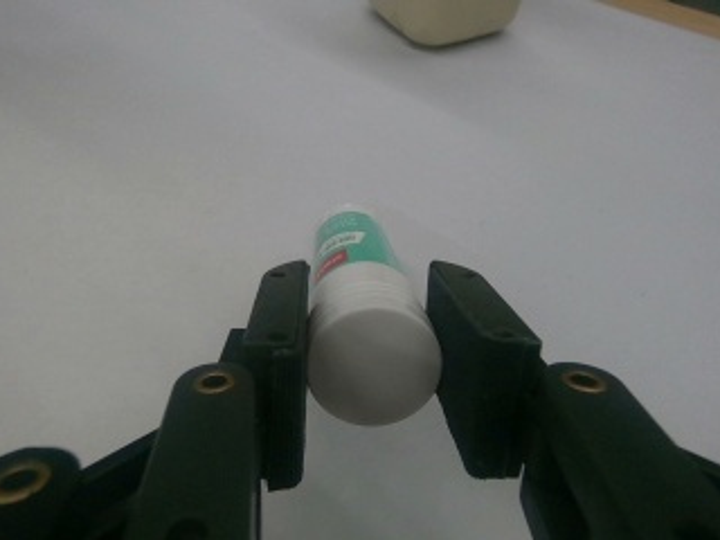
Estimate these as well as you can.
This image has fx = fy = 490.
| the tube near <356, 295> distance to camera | 8.9 cm |
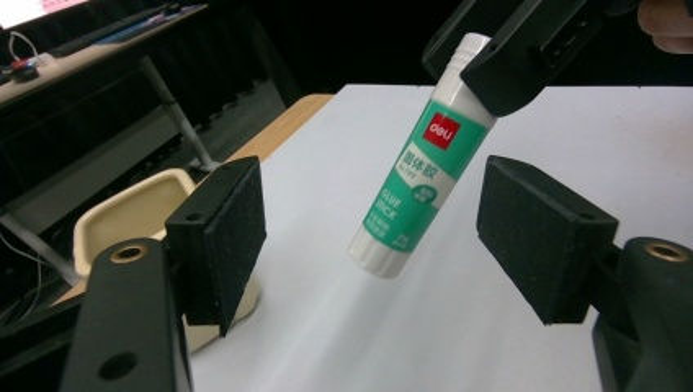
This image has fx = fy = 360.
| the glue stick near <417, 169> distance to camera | 13.1 cm |
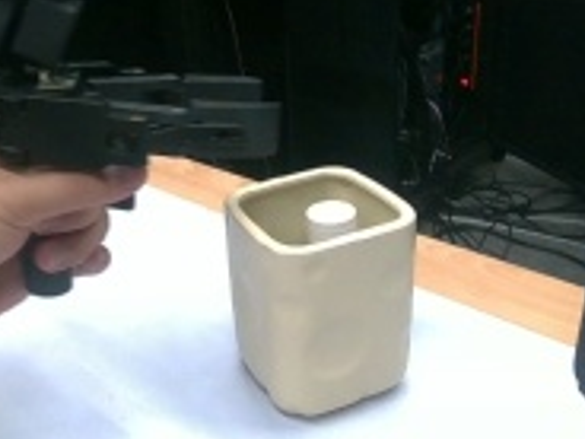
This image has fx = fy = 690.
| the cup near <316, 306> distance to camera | 33.6 cm |
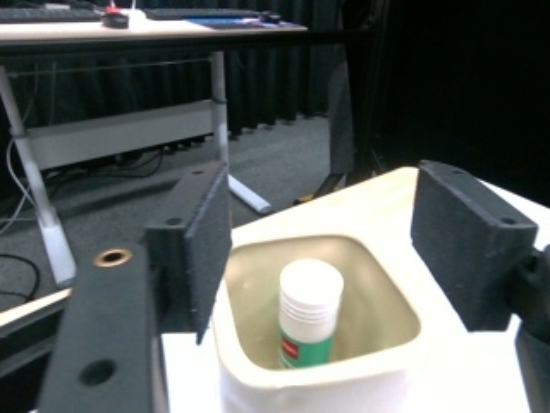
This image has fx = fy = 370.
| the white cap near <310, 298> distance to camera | 15.2 cm |
